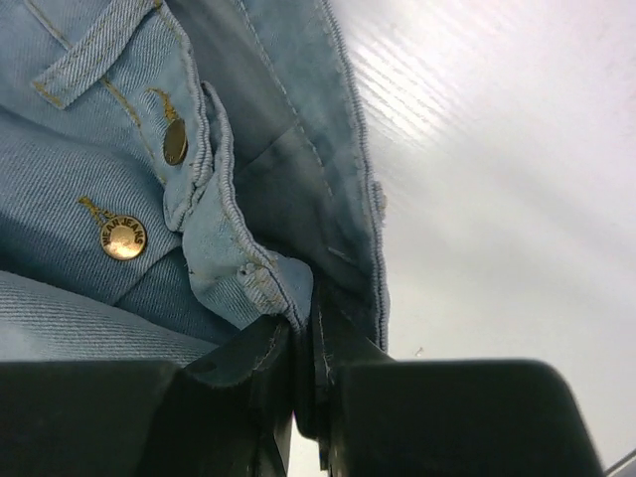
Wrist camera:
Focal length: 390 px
Who is nearer to the camera, pixel (437, 259) or pixel (84, 199)?

Pixel (84, 199)

I need the actual distance from pixel (369, 67) to pixel (412, 63), not the on-screen one. Give it in millimeters.

20 mm

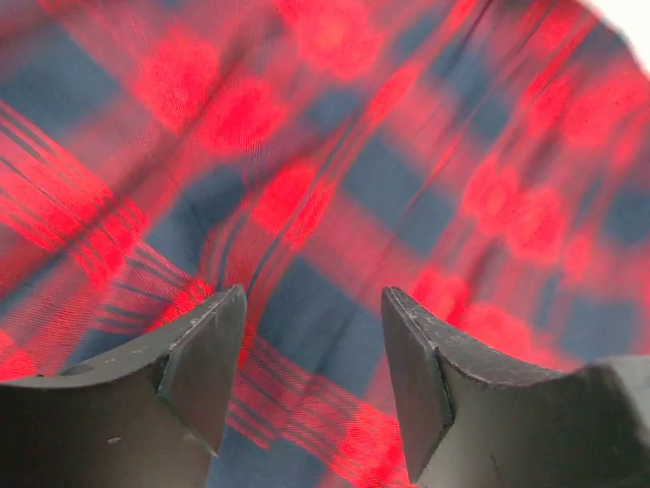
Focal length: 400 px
Who is nearer to the camera, pixel (124, 435) or pixel (596, 140)?

Pixel (124, 435)

I need the actual distance from pixel (446, 255) to pixel (596, 140), not the on-screen one. Give it in millimeters.

126 mm

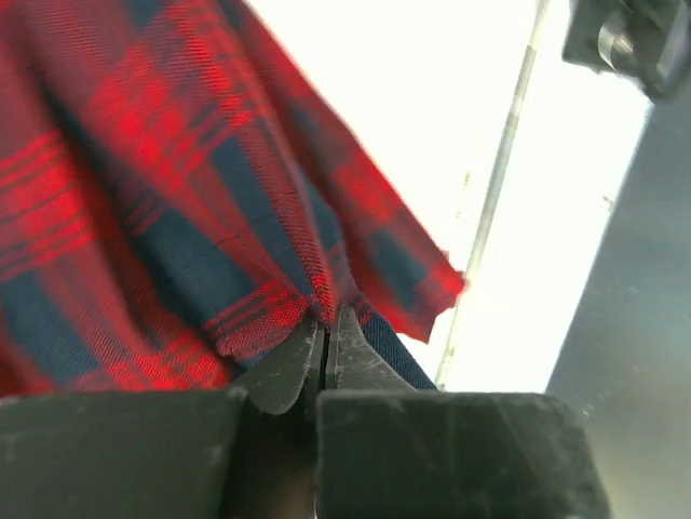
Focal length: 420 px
Who is nearer to the camera, pixel (190, 162) or pixel (437, 161)?

Pixel (190, 162)

I need the actual distance from pixel (437, 161) to pixel (181, 125), not the on-screen one. Give it in millimeters.

150 mm

